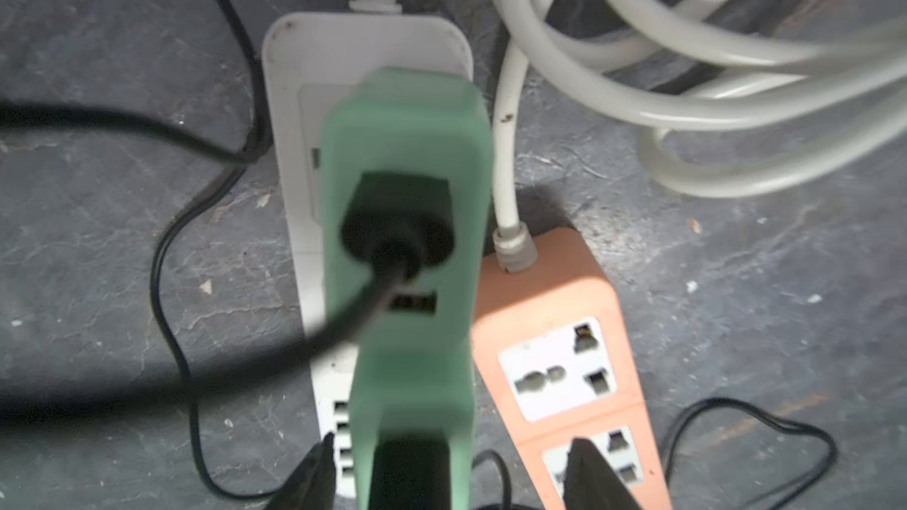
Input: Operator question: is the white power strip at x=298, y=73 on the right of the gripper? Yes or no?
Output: No.
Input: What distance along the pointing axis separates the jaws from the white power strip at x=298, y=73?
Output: Around 0.041 m forward.
